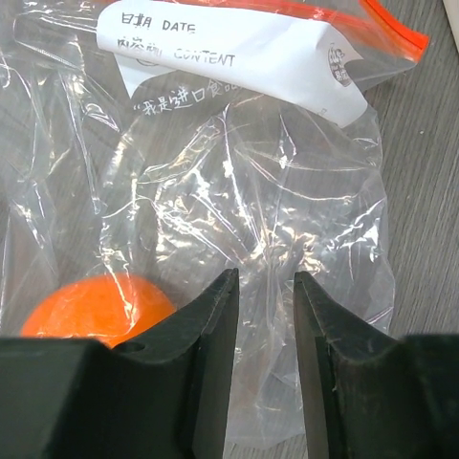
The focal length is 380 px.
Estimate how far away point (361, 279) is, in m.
0.243
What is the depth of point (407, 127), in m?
0.249
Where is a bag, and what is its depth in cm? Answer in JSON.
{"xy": [157, 172], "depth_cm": 23.6}
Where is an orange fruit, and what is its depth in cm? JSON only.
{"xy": [108, 308], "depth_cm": 16.9}
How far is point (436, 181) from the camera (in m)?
0.249
